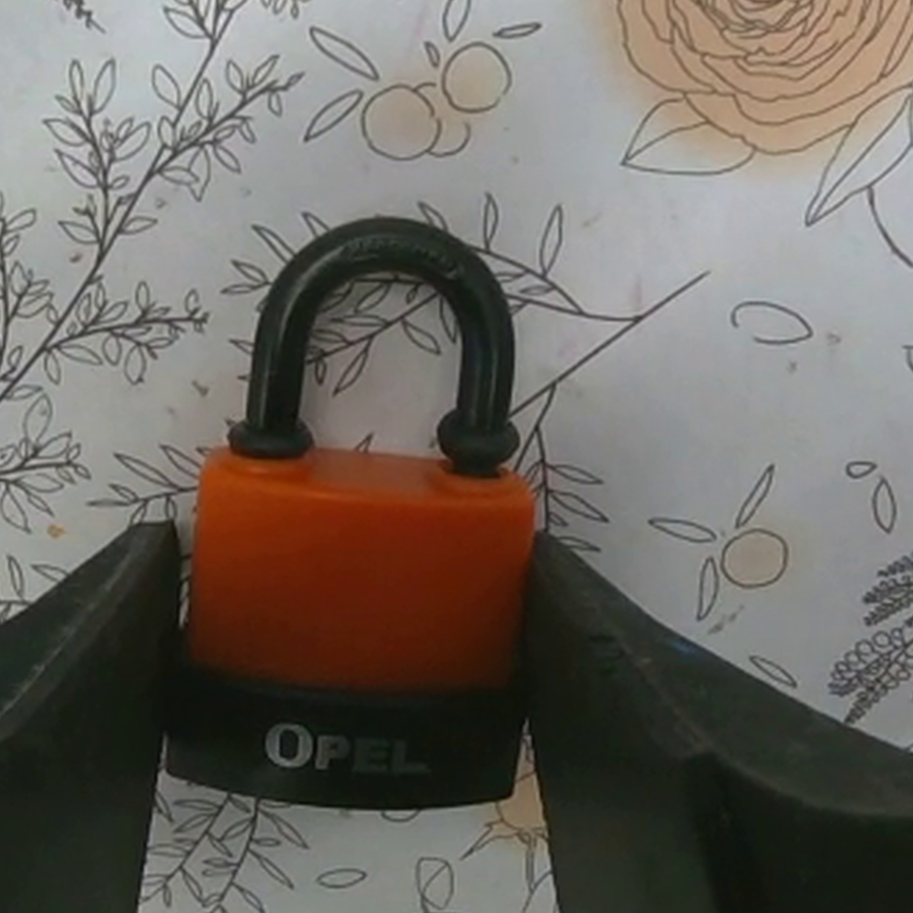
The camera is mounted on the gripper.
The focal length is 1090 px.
Side to side, the width of the orange-and-black padlock is about 0.040 metres.
Tip to tip, the orange-and-black padlock measures about 0.071 metres.
From the lens, the black shackle is about 0.130 metres away.
